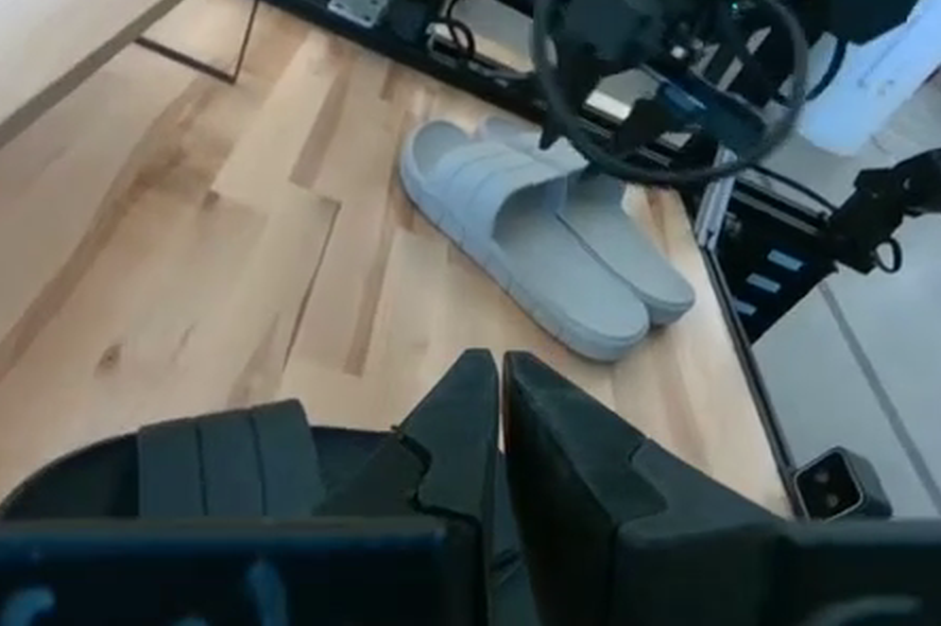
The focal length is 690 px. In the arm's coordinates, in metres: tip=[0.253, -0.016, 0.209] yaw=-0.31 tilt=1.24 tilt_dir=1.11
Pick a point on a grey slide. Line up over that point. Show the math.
Grey slide: pixel (476, 185)
Spot straight below the gripper: below the image
Gap right in the image: about 0.096 m
Gap up in the image: about 0.339 m
Image right, in the arm's axes = (cos(yaw), sin(yaw)) = (cos(-0.31), sin(-0.31)) = (0.952, -0.305)
Image up, in the arm's axes = (-sin(yaw), cos(yaw)) = (0.305, 0.952)
Move = gap right * image right + gap up * image up = 0.096 * (0.952, -0.305) + 0.339 * (0.305, 0.952) = (0.195, 0.293) m
Goal = tip + move = (0.253, -0.016) + (0.195, 0.293) = (0.448, 0.277) m
Distance to move = sqrt(0.195^2 + 0.293^2) = 0.352 m
Lined up to begin with (within 0.02 m)? 0.352 >= 0.02, so no
